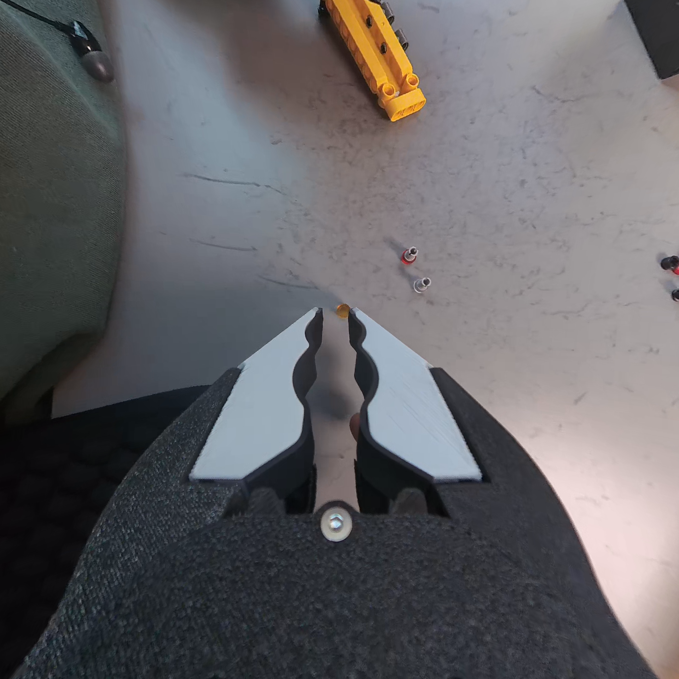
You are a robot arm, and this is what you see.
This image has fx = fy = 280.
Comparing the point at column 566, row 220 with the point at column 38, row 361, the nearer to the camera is the point at column 38, row 361.
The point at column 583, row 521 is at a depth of one hundred sixty millimetres.
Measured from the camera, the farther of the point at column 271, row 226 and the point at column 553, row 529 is the point at column 271, row 226.
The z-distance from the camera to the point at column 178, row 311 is one hundred fifty-nine millimetres.
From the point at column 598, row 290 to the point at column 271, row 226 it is one hundred ninety-two millimetres.
